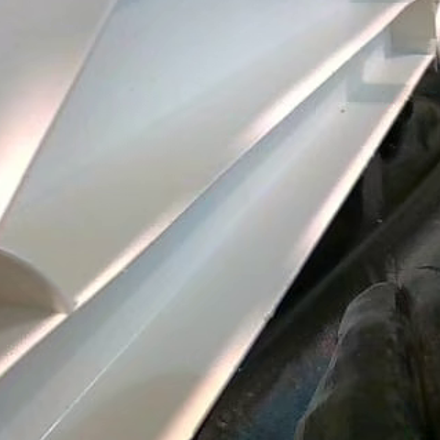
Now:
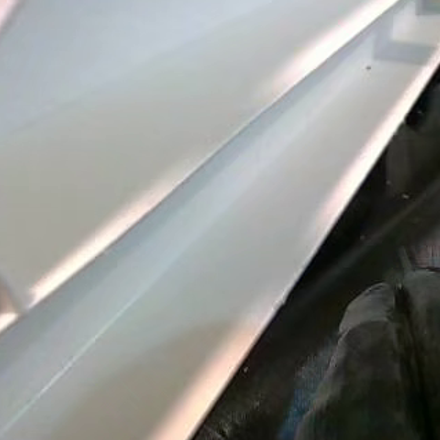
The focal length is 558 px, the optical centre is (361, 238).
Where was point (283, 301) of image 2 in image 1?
[272, 314]
